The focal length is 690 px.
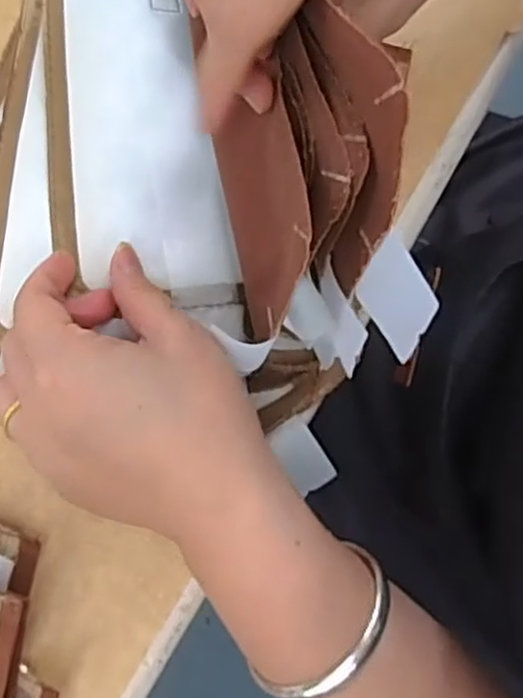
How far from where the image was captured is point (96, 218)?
0.31 meters

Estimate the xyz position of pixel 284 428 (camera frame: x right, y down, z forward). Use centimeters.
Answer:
(0.7, 3.2, 34.2)

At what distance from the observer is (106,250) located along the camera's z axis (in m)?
0.31

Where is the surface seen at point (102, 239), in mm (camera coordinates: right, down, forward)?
(-74, -51, 307)

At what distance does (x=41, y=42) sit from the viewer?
0.30 m

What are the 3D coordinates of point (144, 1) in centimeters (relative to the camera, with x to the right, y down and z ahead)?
(-5.8, -17.3, 30.9)

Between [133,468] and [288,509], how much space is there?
0.05 m

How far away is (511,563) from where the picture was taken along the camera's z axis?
307 millimetres

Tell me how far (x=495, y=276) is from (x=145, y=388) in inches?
8.46

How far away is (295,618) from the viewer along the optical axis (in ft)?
0.85

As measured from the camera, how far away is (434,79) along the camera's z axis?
393 millimetres

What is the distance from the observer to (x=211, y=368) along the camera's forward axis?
259mm

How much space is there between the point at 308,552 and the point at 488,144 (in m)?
0.36

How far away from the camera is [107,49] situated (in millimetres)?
304

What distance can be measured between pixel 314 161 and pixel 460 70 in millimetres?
205

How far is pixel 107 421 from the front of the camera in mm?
243
